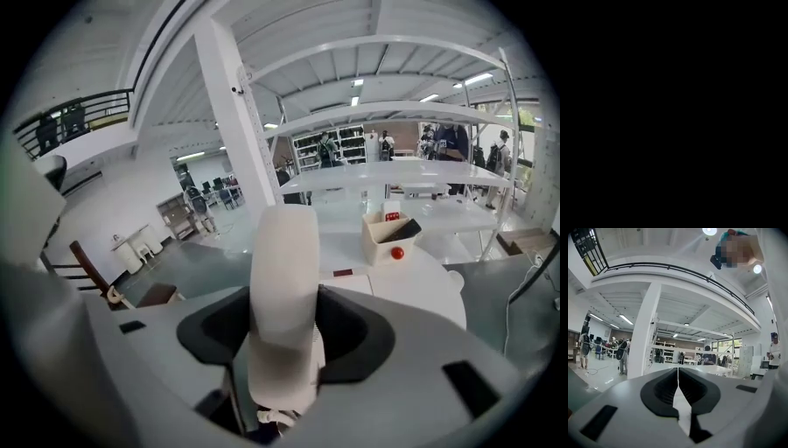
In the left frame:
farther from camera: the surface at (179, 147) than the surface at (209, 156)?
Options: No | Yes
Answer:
No
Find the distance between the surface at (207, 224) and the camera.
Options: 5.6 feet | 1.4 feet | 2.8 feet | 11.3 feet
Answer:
11.3 feet
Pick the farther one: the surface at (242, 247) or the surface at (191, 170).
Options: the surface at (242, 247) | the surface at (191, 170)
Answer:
the surface at (191, 170)
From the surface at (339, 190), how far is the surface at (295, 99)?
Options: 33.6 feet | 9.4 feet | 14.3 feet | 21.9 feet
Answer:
9.4 feet
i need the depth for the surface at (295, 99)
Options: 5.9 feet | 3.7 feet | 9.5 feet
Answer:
9.5 feet
